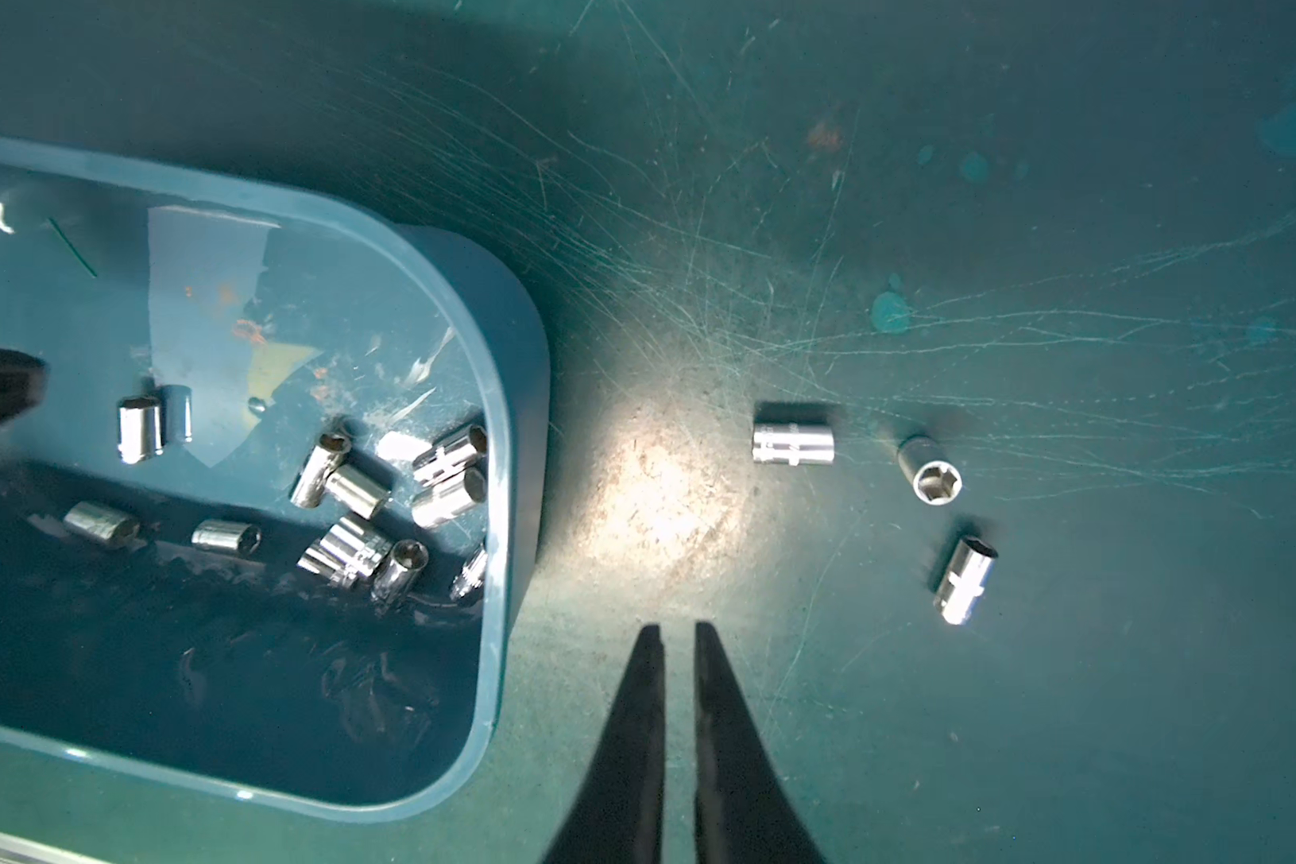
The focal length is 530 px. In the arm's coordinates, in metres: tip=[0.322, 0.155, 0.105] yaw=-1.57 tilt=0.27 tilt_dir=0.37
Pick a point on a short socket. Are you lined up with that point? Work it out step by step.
Short socket: at (141, 444)
Where the gripper would land: (708, 467)
Gap right in the picture ≈ -0.211 m
Gap up in the picture ≈ 0.001 m
Picture right, in the arm's axes = (cos(yaw), sin(yaw)) = (cos(-1.57), sin(-1.57)) = (0.001, -1.000)
Picture up, in the arm's axes = (-sin(yaw), cos(yaw)) = (1.000, 0.001)
Move = gap right × picture right + gap up × picture up = -0.211 × (0.001, -1.000) + 0.001 × (1.000, 0.001) = (0.001, 0.211) m
New position = tip + move = (0.322, 0.155) + (0.001, 0.211) = (0.323, 0.366) m
Distance to move = √(0.001² + 0.211²) = 0.211 m
Lined up (within 0.02 m)? 0.211 ≥ 0.02, so no
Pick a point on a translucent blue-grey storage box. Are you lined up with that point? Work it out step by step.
Translucent blue-grey storage box: at (163, 660)
Where the gripper would land: (708, 467)
Gap right in the picture ≈ -0.187 m
Gap up in the picture ≈ -0.063 m
Picture right, in the arm's axes = (cos(yaw), sin(yaw)) = (cos(-1.57), sin(-1.57)) = (0.001, -1.000)
Picture up, in the arm's axes = (-sin(yaw), cos(yaw)) = (1.000, 0.001)
Move = gap right × picture right + gap up × picture up = -0.187 × (0.001, -1.000) + (-0.063) × (1.000, 0.001) = (-0.063, 0.187) m
New position = tip + move = (0.322, 0.155) + (-0.063, 0.187) = (0.259, 0.342) m
Distance to move = √((-0.063)² + 0.187²) = 0.197 m
Lined up (within 0.02 m)? 0.197 ≥ 0.02, so no
